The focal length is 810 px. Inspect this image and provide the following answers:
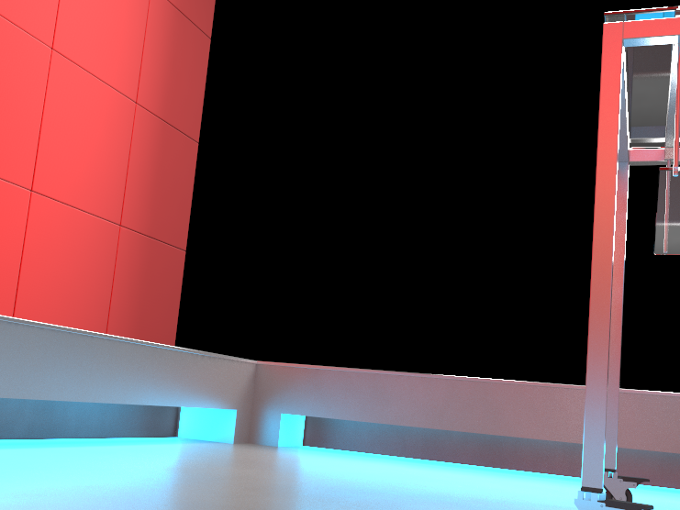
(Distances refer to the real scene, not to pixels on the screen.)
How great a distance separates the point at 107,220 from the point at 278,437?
46.4 inches

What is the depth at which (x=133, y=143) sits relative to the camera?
3.24 meters

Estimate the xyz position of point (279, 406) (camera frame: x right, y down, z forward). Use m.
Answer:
(-0.18, 0.46, 2.46)

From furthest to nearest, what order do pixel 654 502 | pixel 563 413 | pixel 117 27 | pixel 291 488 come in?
pixel 117 27 → pixel 563 413 → pixel 654 502 → pixel 291 488

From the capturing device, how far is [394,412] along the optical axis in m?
2.33

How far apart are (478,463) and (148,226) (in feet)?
5.55

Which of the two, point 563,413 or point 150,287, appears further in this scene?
point 150,287

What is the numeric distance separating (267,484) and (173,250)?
7.47 ft

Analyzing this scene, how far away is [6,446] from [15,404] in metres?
0.20

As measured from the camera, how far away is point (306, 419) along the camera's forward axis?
263 cm

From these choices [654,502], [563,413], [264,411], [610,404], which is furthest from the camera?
[264,411]

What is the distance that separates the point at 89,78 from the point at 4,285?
85 centimetres

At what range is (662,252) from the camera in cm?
150

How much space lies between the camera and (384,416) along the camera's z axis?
2.34m

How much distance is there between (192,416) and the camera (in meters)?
2.44

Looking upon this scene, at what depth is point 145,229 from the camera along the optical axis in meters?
3.32

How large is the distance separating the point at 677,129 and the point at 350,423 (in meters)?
1.72

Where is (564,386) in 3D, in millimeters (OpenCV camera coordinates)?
(605, 355, 2183)

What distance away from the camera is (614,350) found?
150 cm

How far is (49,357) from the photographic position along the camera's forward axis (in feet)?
5.35

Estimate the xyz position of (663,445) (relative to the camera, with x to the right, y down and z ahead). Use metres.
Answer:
(0.83, 0.49, 2.07)

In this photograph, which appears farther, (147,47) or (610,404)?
(147,47)
